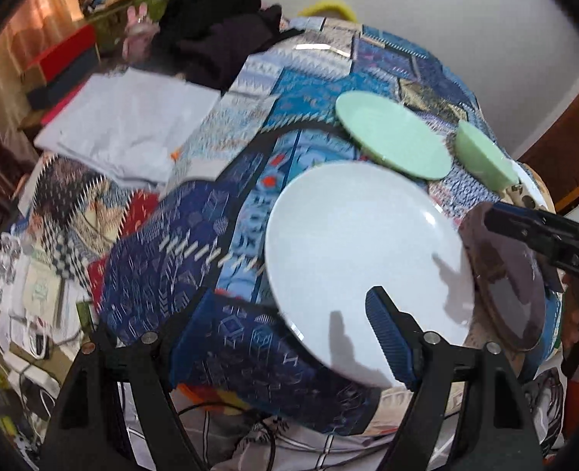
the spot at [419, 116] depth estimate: 33.4 cm.
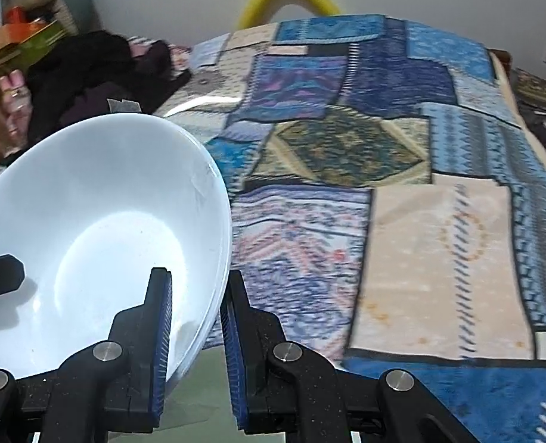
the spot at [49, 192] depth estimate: 15.8 cm.
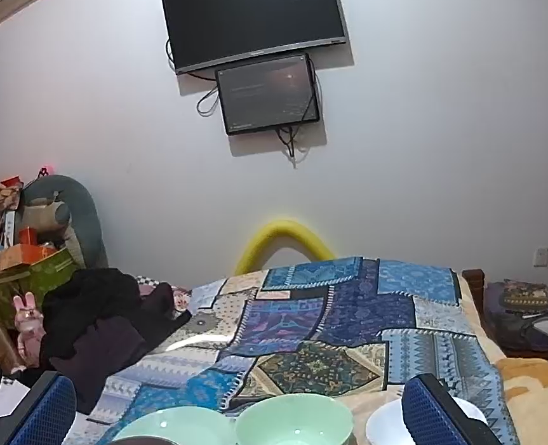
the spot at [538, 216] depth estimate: 156.7 cm.
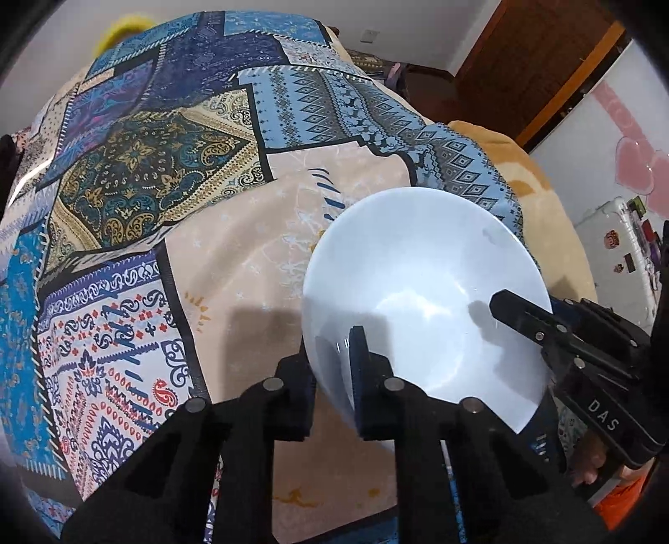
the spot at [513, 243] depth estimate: 13.6 cm.
